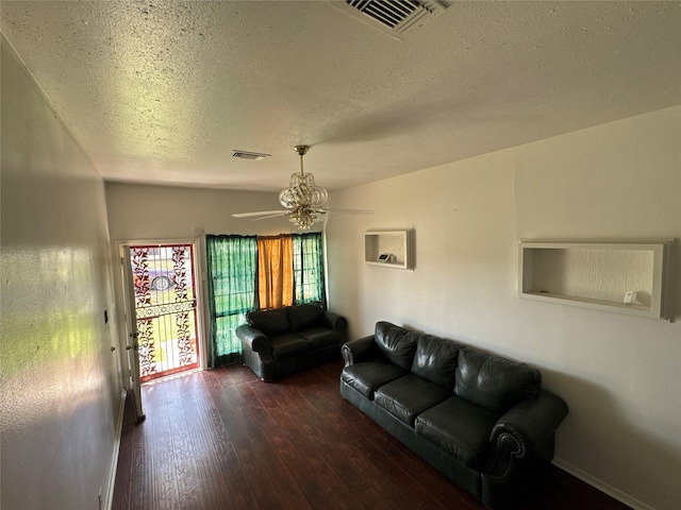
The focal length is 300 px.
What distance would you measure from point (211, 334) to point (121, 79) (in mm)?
3887

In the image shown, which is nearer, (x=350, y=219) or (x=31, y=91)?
(x=31, y=91)

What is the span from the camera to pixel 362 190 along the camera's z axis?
452cm

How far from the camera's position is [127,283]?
3223 mm

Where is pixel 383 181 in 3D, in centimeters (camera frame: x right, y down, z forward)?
(59, -100, 411)

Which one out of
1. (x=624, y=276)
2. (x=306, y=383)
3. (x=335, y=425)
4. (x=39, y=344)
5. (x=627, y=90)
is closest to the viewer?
(x=39, y=344)

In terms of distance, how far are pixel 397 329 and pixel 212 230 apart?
303 cm

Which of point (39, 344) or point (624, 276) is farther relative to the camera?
point (624, 276)

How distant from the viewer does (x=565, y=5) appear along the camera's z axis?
3.31ft

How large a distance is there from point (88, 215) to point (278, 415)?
105 inches

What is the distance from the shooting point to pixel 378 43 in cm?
118

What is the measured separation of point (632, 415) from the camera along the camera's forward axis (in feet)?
6.99

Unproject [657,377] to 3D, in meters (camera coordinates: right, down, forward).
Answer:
(2.12, 0.82, 2.02)

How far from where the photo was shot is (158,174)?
11.2 ft

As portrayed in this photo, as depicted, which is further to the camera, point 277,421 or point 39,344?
point 277,421

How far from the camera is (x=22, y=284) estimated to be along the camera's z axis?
1.07 m

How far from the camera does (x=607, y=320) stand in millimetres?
2217

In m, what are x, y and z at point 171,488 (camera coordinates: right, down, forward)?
(-1.36, 1.88, 2.43)

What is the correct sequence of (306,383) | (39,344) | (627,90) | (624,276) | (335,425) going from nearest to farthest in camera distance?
(39,344), (627,90), (624,276), (335,425), (306,383)

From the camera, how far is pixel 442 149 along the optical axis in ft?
8.80

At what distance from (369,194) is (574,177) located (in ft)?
8.12

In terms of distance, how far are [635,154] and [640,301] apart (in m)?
1.00

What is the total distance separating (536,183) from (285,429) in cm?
334
